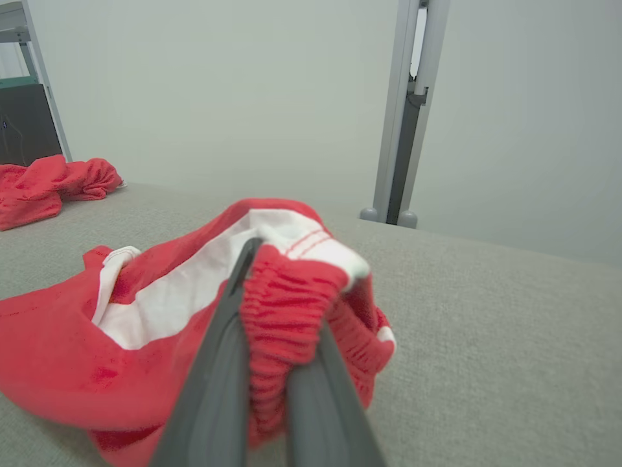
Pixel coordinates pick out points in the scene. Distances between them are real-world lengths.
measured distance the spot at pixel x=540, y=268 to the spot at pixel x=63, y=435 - 42 cm
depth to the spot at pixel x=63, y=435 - 17 cm
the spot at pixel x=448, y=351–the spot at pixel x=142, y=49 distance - 89 cm
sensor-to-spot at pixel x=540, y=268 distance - 34 cm
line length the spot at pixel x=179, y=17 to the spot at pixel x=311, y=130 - 40 cm
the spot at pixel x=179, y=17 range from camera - 67 cm
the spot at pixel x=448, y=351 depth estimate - 23 cm
